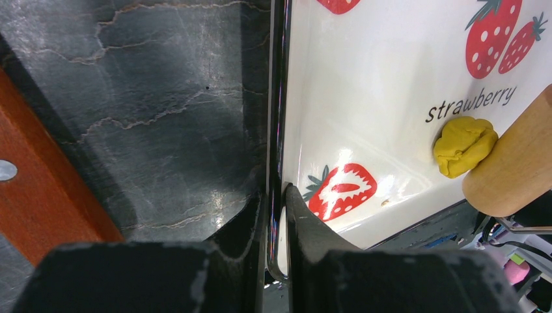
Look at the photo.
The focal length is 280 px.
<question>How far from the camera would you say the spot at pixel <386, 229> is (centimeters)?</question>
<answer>23.6 cm</answer>
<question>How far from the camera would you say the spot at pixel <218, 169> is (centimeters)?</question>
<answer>13.0 cm</answer>
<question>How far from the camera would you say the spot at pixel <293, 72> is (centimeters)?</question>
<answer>12.0 cm</answer>
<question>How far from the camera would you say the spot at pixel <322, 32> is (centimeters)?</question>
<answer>11.6 cm</answer>
